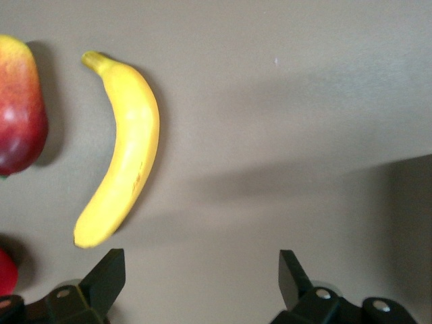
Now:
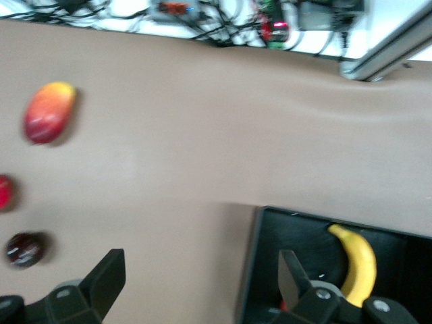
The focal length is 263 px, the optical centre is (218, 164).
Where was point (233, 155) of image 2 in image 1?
[376, 73]
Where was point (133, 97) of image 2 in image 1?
[147, 21]
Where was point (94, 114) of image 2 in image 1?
[89, 82]
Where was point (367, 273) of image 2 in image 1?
out of view
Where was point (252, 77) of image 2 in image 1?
out of view
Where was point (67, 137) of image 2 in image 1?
[61, 141]
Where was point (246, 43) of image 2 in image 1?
out of view
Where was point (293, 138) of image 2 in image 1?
out of view
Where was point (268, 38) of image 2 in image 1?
out of view
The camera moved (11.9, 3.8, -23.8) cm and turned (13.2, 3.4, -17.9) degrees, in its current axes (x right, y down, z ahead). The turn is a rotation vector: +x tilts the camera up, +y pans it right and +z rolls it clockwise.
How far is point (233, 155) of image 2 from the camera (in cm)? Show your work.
In image 1: (376, 73)
Lens distortion: small
With the camera's turn undone = (376, 73) rotated by (-13.2, -3.4, 17.9) degrees = (361, 184)
Disparity in x = 361 − 233 = 128 px
Pixels from centre = 361 − 218 = 143 px
Depth = (focal length × move right − pixels from centre × move ahead) ÷ disparity = (263 × 11.9 − 143 × (-23.8)) ÷ 128 = (3129.7 − (-3403.4)) ÷ 128 = 6533.1 ÷ 128 = 51.0 cm
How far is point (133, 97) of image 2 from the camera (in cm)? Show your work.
In image 1: (147, 21)
Lens distortion: small
With the camera's turn undone = (147, 21) rotated by (-13.2, -3.4, 17.9) degrees = (173, 75)
Disparity in x = 173 − 133 = 40 px
Pixels from centre = 173 − 218 = -45 px
Depth = (focal length × move right − pixels from centre × move ahead) ÷ disparity = (263 × 11.9 − (-45) × (-23.8)) ÷ 40 = (3129.7 − 1071) ÷ 40 = 2058.7 ÷ 40 = 51.5 cm
